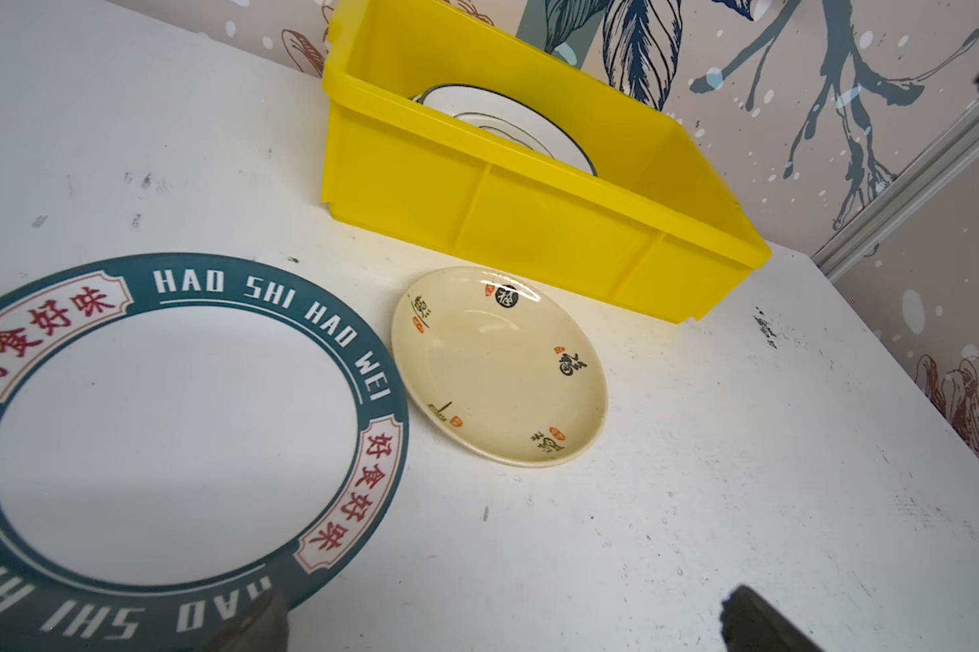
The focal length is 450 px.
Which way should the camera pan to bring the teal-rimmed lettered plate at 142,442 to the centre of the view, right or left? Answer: Left.
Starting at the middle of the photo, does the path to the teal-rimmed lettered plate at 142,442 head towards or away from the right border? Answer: Away from.
